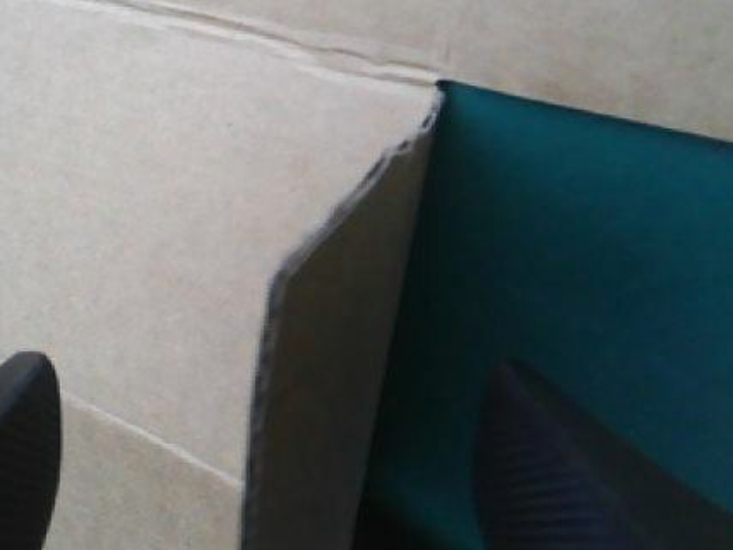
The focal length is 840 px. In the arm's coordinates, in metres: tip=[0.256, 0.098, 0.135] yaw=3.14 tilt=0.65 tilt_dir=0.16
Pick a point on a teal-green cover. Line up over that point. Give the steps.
Teal-green cover: pixel (627, 257)
Going straight down, the gripper lands at: (434, 265)
Gap right in the image: about 0.032 m
Gap up in the image: about 0.013 m
Image right, in the arm's axes = (cos(yaw), sin(yaw)) = (cos(3.14), sin(3.14)) = (-1.000, 0.002)
Image up, in the arm's axes = (-sin(yaw), cos(yaw)) = (-0.002, -1.000)
Move = gap right * image right + gap up * image up = 0.032 * (-1.000, 0.002) + 0.013 * (-0.002, -1.000) = (-0.032, -0.013) m
Target = tip + move = (0.256, 0.098) + (-0.032, -0.013) = (0.224, 0.085) m
Distance to move = sqrt((-0.032)^2 + (-0.013)^2) = 0.035 m
Already lined up (within 0.02 m)? 0.035 >= 0.02, so no
